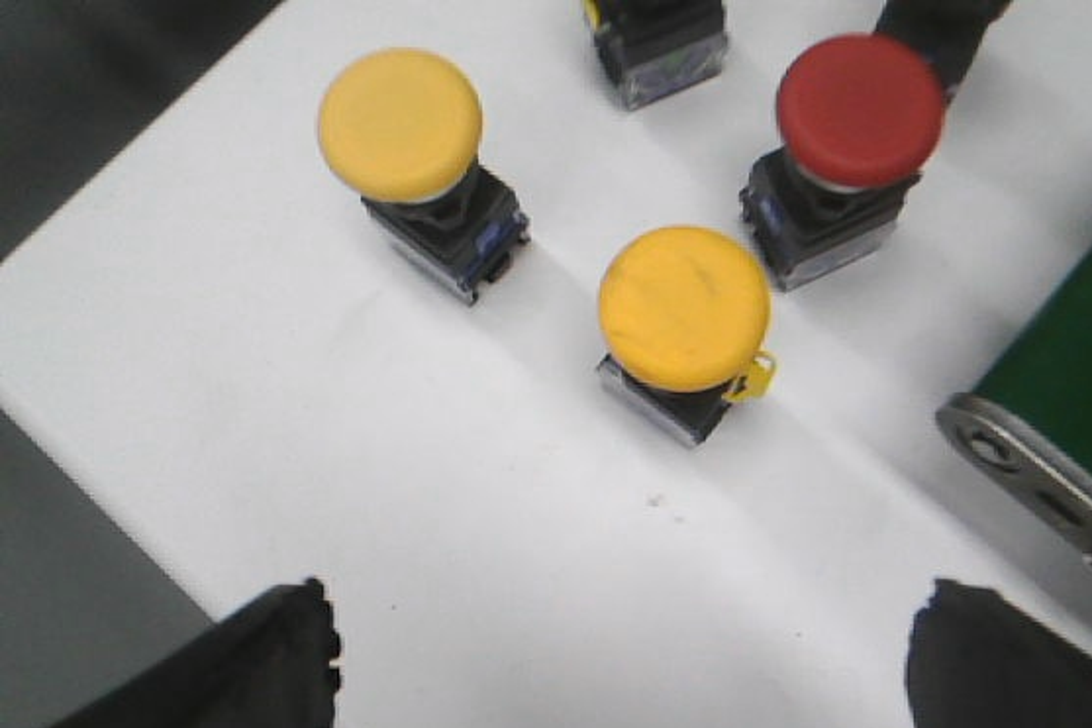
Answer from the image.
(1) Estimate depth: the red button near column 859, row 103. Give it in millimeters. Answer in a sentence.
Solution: The estimated depth of the red button near column 859, row 103 from the camera is 217 millimeters.
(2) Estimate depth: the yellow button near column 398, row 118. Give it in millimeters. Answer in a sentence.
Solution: The estimated depth of the yellow button near column 398, row 118 from the camera is 219 millimeters.
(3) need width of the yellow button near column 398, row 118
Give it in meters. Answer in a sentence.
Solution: The width of the yellow button near column 398, row 118 is 0.036 meters.
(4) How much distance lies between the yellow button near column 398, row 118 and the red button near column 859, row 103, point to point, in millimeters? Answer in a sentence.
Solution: In the real scene, the yellow button near column 398, row 118 and the red button near column 859, row 103 are separated by 104 millimeters, point to point.
